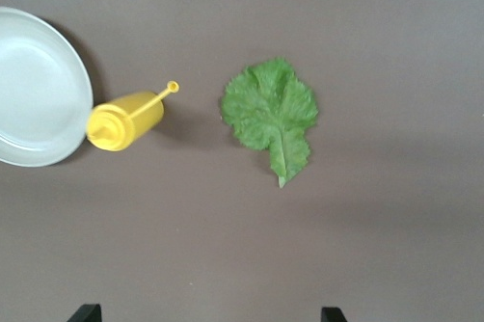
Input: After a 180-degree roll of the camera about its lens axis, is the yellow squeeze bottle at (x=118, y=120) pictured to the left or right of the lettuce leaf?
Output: right
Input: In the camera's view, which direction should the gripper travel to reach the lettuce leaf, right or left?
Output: right
